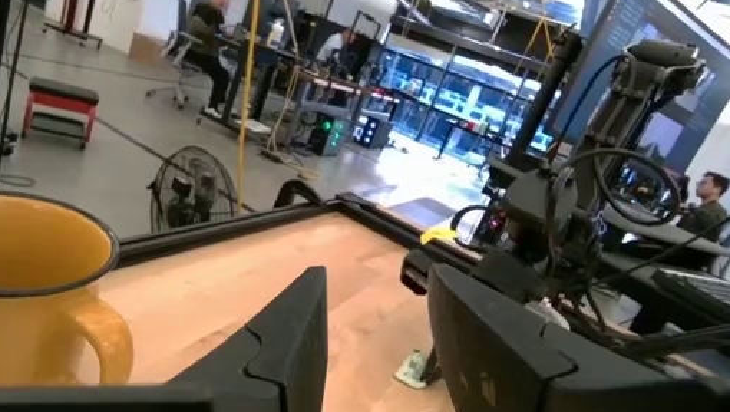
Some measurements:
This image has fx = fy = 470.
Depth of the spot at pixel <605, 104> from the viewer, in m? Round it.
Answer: Roughly 0.55 m.
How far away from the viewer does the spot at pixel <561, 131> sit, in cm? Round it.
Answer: Roughly 121 cm.
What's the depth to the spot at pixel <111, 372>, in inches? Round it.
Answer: Roughly 9 in.
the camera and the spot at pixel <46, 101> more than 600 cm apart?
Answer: No.
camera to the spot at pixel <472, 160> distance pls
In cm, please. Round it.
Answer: Roughly 490 cm.
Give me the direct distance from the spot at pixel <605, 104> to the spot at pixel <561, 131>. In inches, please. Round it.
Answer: Roughly 28 in.
